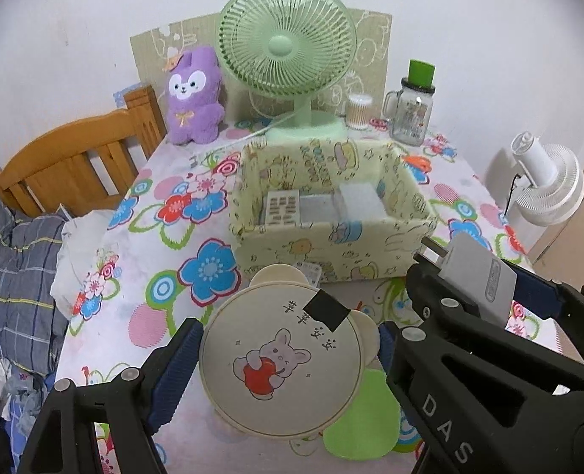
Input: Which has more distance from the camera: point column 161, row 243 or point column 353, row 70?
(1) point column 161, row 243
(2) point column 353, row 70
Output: (2) point column 353, row 70
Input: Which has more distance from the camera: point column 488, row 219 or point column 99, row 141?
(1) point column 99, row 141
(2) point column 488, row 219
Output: (1) point column 99, row 141
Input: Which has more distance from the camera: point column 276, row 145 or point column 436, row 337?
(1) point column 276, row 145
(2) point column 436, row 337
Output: (1) point column 276, row 145
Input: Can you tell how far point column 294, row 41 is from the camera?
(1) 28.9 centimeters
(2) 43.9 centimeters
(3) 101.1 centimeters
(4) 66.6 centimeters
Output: (1) 28.9 centimeters
